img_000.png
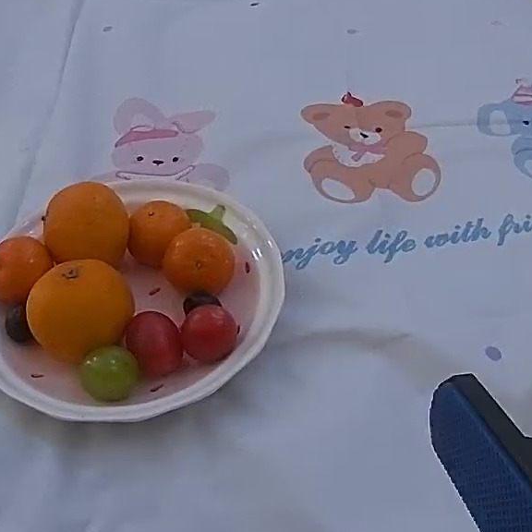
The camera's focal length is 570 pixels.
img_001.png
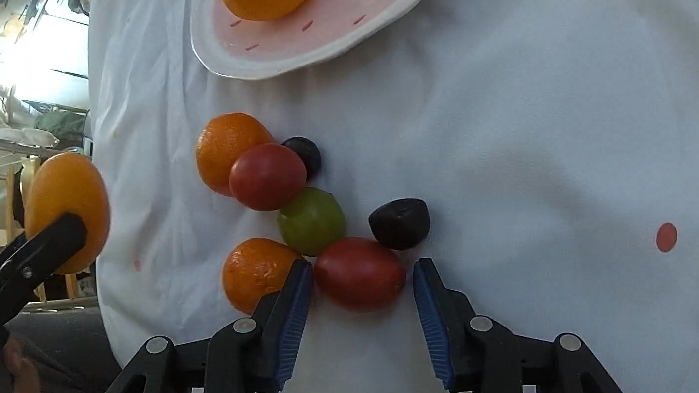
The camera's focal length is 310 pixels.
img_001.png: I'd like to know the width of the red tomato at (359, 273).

36 mm

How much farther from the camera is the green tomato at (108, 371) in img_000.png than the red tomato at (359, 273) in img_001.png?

180 mm

